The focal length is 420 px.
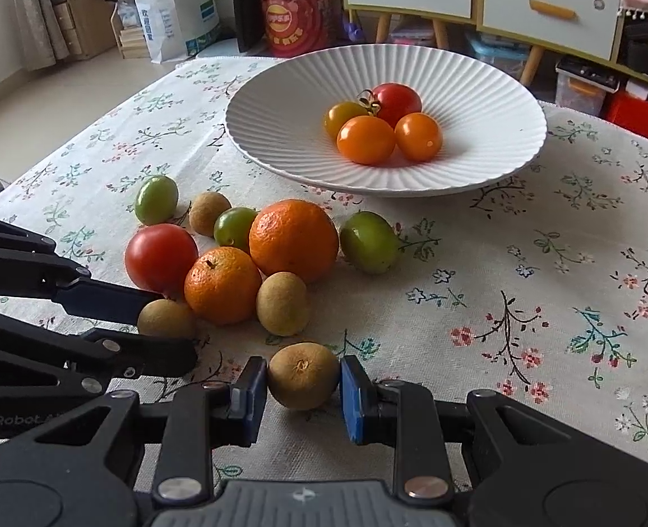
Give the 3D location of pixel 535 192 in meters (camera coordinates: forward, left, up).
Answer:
(0.241, -0.136, 0.046)

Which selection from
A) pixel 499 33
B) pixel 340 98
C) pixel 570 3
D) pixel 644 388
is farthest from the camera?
pixel 499 33

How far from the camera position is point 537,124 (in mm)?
221

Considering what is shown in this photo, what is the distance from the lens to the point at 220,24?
143.7 cm

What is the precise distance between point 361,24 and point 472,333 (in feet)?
3.988

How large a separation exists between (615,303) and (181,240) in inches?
8.86

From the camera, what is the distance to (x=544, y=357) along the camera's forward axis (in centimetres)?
16.6

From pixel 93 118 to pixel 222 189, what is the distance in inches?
48.11

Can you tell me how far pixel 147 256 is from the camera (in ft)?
0.613

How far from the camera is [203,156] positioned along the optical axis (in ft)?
0.958

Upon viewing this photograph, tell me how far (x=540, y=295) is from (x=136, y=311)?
0.642 ft

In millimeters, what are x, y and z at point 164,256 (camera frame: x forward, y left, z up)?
(187, 75, 3)

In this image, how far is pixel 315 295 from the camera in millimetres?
198

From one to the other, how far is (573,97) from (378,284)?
3.579 feet

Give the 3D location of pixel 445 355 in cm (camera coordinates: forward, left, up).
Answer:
(17.0, -5.2, -3.9)

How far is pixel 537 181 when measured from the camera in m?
0.248

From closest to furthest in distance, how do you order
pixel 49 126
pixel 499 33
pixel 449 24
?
pixel 499 33, pixel 449 24, pixel 49 126

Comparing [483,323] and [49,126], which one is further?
[49,126]

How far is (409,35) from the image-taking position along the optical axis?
1.070 metres

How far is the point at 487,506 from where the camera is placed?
4.8 cm

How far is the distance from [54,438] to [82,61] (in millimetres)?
2275

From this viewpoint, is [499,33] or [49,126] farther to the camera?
[49,126]

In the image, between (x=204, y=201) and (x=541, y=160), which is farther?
(x=541, y=160)
